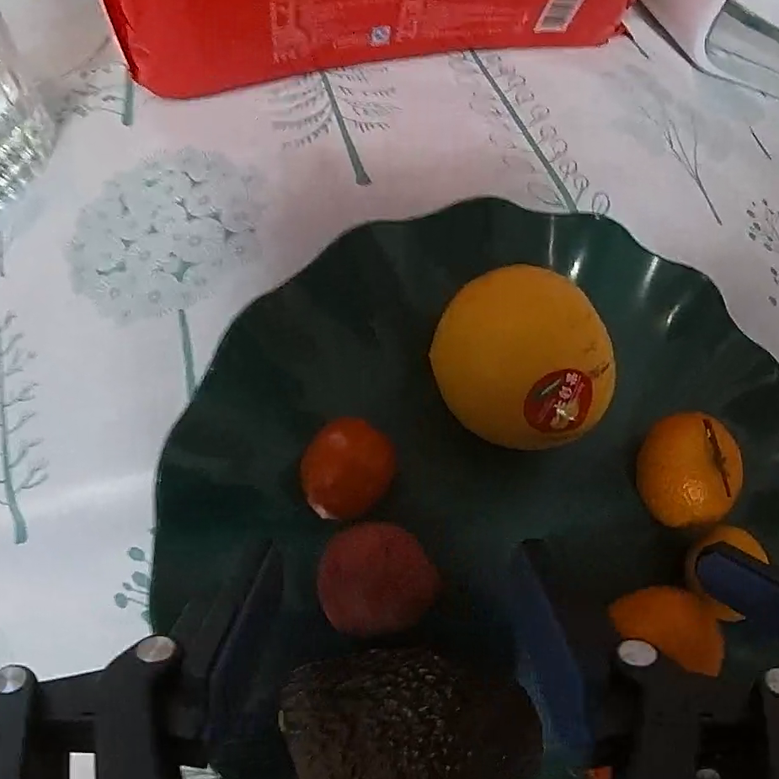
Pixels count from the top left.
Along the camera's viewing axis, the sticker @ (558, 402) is 5 in out.
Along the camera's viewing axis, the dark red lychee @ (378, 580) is 5 in out.
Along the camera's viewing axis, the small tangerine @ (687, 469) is 6 in out.
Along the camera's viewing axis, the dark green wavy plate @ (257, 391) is 6 in out.
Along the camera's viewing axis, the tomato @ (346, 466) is 6 in out.
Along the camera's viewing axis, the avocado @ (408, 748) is 4 in out.
